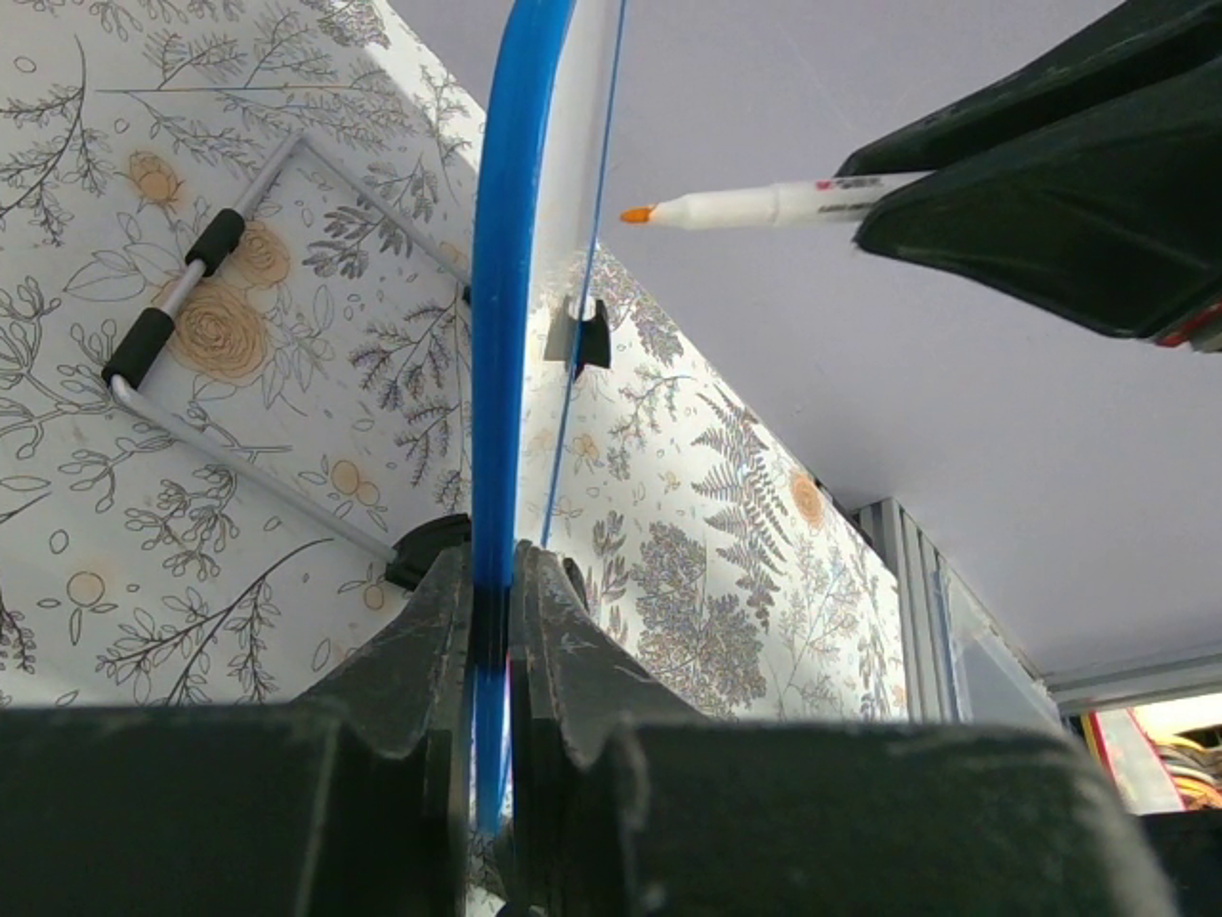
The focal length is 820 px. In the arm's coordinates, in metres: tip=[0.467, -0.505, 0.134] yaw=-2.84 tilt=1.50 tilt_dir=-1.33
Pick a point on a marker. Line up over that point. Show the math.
Marker: at (833, 199)
Going straight down, the gripper lands at: (216, 716)
Error right in the picture ~ 0.043 m
Error up in the picture ~ 0.083 m
Picture right, in the arm's axes = (cos(yaw), sin(yaw)) = (cos(-2.84), sin(-2.84)) = (-0.955, -0.297)
Picture up, in the arm's axes = (-sin(yaw), cos(yaw)) = (0.297, -0.955)
Move = error right * picture right + error up * picture up = 0.043 * (-0.955, -0.297) + 0.083 * (0.297, -0.955) = (-0.016, -0.092) m
Goal = tip + move = (0.467, -0.505) + (-0.016, -0.092) = (0.451, -0.597) m
Length of the move = sqrt((-0.016)**2 + (-0.092)**2) = 0.093 m
Already lined up (within 0.02 m)? 0.093 >= 0.02, so no
